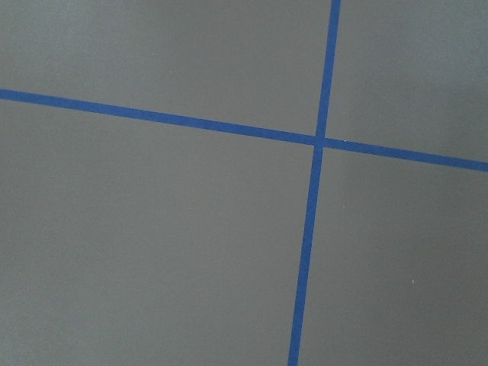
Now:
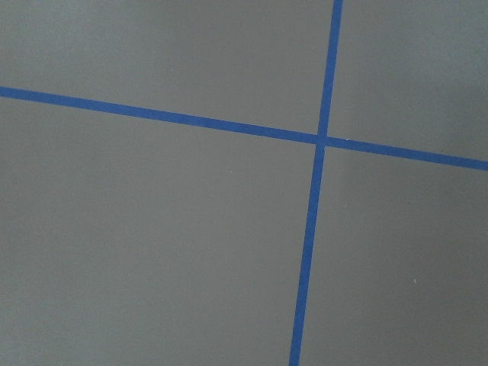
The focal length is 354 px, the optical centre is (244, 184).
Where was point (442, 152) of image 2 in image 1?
[440, 153]
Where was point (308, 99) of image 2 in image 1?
[306, 100]
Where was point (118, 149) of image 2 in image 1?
[117, 150]
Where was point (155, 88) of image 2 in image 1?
[153, 90]
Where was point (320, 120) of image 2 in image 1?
[318, 121]
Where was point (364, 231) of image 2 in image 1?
[362, 232]
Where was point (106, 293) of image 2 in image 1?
[105, 295]
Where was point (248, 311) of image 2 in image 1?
[246, 312]
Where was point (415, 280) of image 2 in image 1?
[413, 281]
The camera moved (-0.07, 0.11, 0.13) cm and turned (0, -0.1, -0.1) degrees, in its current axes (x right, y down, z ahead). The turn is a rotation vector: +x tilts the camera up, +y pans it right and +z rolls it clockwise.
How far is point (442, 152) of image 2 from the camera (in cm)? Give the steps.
Same point in image 1: (440, 153)
Lens distortion: small
Without the rotation = (440, 153) rotated by (0, 0.1, 0.1) degrees = (441, 153)
Disparity in x = 441 − 442 = -1 px, too small to triangulate
Estimated depth ≈ 36.9 cm
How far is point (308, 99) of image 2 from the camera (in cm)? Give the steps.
Same point in image 1: (306, 100)
Lens distortion: small
Without the rotation = (306, 100) rotated by (0, 0.1, 0.1) degrees = (307, 100)
Disparity in x = 307 − 308 = -1 px, too small to triangulate
Estimated depth ≈ 36.0 cm
